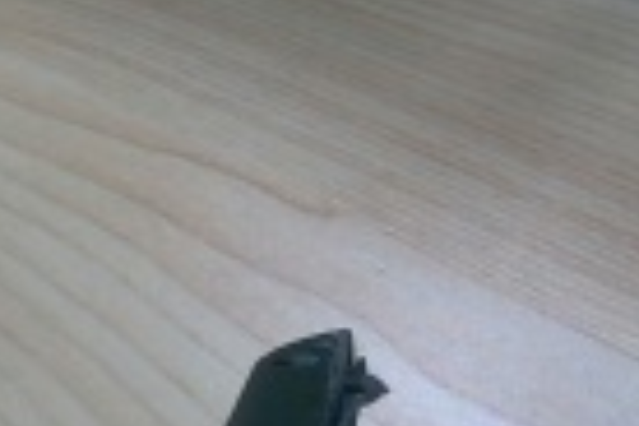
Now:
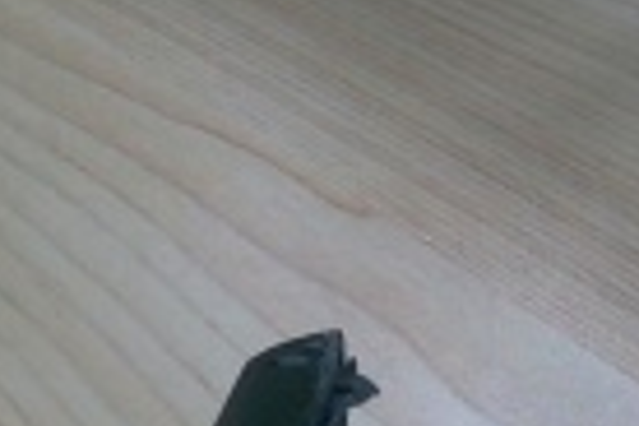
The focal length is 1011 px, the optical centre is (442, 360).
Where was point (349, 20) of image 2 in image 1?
[307, 35]
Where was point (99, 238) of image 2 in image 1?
[85, 268]
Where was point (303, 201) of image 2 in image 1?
[271, 210]
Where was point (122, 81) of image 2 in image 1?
[100, 120]
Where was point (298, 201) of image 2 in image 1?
[267, 210]
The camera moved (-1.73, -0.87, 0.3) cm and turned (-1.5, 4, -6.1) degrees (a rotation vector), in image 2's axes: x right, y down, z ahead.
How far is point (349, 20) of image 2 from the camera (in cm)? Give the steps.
In image 1: (307, 35)
Lens distortion: small
Without the rotation = (307, 35) rotated by (1.5, -4, 6.1) degrees = (271, -15)
Disparity in x = 271 − 349 = -78 px
Pixels from centre = 271 − 442 = -171 px
Depth = (focal length × move right − pixels from centre × move ahead) / disparity = (1011 × (-1.73) − (-171) × 0.3) / (-78) = (-1749.03 − (-51.3)) / (-78) = -1697.73 / (-78) = 21.8 cm
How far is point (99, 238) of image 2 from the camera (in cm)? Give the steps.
In image 1: (85, 268)
Lens distortion: small
Without the rotation = (85, 268) rotated by (1.5, -4, 6.1) degrees = (16, 196)
Disparity in x = 16 − 99 = -83 px
Pixels from centre = 16 − 442 = -426 px
Depth = (focal length × move right − pixels from centre × move ahead) / disparity = (1011 × (-1.73) − (-426) × 0.3) / (-83) = (-1749.03 − (-127.8)) / (-83) = -1621.23 / (-83) = 19.5 cm
